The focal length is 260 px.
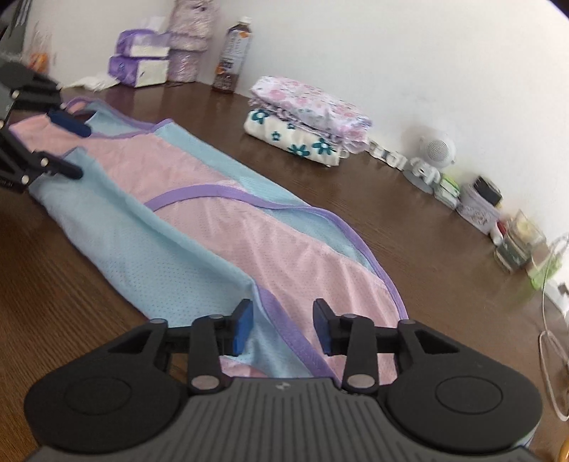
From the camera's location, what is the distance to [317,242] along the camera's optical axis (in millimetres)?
241

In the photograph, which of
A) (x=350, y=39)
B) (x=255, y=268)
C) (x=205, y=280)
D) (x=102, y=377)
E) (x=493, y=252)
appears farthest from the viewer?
(x=350, y=39)

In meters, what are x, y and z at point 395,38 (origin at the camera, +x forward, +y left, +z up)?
(0.418, -0.245, 0.441)

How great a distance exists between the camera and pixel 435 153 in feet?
1.512

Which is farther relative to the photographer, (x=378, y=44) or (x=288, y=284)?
(x=378, y=44)

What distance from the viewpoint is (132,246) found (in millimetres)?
169

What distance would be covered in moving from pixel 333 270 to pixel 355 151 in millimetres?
214

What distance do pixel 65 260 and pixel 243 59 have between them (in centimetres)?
61.4

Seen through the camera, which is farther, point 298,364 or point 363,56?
point 363,56

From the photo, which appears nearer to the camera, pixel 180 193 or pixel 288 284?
pixel 288 284

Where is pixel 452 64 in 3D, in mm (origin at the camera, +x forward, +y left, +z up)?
(394, -365, 382)

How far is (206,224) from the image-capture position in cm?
21.8

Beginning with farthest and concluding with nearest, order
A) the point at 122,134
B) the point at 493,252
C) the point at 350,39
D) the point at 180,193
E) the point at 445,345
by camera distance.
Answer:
1. the point at 350,39
2. the point at 493,252
3. the point at 122,134
4. the point at 180,193
5. the point at 445,345

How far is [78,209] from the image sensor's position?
0.563 ft

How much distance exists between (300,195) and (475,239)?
14.71 inches

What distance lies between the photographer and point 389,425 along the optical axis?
0.038m

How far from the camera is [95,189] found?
195 millimetres

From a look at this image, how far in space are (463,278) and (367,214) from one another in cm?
16.3

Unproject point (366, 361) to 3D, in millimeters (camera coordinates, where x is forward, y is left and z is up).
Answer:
(67, -23, -34)

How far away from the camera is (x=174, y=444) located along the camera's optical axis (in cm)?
3.3

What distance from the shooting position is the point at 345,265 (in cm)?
23.2

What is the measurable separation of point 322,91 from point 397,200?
0.708 ft

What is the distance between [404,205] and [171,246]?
35.2 cm
